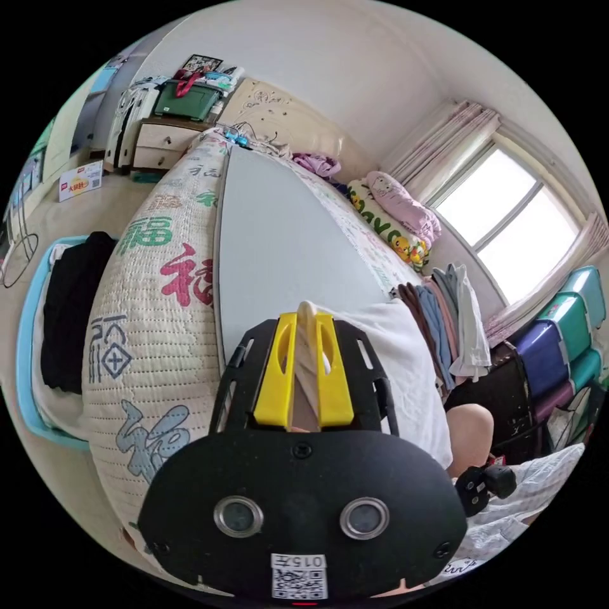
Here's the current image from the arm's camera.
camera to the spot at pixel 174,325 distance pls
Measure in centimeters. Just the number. 15.5
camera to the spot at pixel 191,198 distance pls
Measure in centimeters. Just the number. 27.8
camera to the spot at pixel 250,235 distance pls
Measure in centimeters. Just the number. 28.3
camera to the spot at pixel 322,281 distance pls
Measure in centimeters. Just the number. 31.9
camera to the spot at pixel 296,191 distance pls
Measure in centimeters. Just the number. 56.8
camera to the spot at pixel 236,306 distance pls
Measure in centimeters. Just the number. 19.7
